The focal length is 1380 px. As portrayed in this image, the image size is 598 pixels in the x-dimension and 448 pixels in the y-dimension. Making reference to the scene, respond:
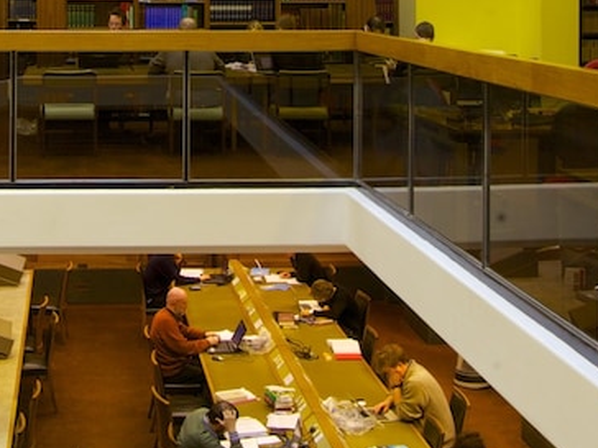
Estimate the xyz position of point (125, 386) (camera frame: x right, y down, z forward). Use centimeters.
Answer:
(-149, 141, 1187)

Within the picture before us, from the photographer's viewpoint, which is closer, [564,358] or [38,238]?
[564,358]

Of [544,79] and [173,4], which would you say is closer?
[544,79]

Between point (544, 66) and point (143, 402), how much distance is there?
738 cm

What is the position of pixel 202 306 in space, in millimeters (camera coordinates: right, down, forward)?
(-812, 695, 11701)

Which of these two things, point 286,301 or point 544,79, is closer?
point 544,79

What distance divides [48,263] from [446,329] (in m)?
9.46

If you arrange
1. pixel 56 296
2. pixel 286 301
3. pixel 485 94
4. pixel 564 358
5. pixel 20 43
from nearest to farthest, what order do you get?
pixel 564 358
pixel 485 94
pixel 20 43
pixel 286 301
pixel 56 296

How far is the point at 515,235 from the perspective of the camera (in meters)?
5.03

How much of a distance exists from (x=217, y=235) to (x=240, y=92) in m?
0.77

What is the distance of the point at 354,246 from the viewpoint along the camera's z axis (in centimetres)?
733

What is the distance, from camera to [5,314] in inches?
428

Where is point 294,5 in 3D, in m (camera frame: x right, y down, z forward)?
(-0.05, -2.15, 13.70)

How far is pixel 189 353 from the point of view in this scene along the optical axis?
9925 mm

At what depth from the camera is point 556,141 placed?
474 centimetres

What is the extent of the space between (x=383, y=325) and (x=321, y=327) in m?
3.14

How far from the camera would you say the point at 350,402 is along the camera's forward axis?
8642mm

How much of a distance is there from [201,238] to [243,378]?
7.38 ft

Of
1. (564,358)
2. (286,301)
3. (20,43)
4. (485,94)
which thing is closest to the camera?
(564,358)

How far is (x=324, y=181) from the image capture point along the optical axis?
752 centimetres

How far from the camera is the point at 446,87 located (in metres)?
5.82

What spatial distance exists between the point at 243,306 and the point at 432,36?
343 centimetres

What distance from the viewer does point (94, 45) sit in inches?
282
